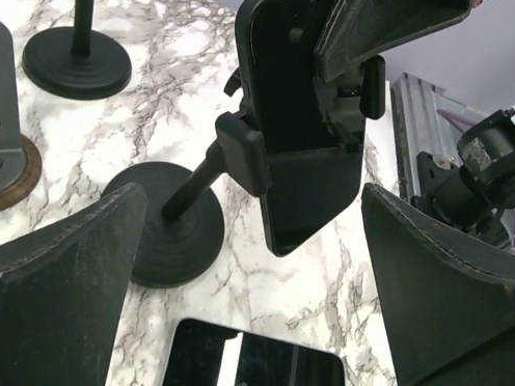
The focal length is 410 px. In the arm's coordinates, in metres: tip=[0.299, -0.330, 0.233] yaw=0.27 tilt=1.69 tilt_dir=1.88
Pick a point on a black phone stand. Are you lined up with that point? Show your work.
Black phone stand: at (77, 63)
Going straight down, the gripper lands at: (158, 377)
Offset right in the image: about -0.149 m
Offset up in the image: about 0.283 m
Image right, in the arm's axes = (cos(yaw), sin(yaw)) = (cos(0.27), sin(0.27)) = (0.964, 0.267)
Image up, in the arm's axes = (-sin(yaw), cos(yaw)) = (-0.267, 0.964)
Move = offset right * image right + offset up * image up = -0.149 * (0.964, 0.267) + 0.283 * (-0.267, 0.964) = (-0.219, 0.233) m
Goal = tip + move = (0.299, -0.330) + (-0.219, 0.233) = (0.080, -0.097) m
Length of the move = sqrt((-0.219)^2 + 0.233^2) = 0.320 m
Lined up (within 0.02 m)? 0.320 >= 0.02, so no
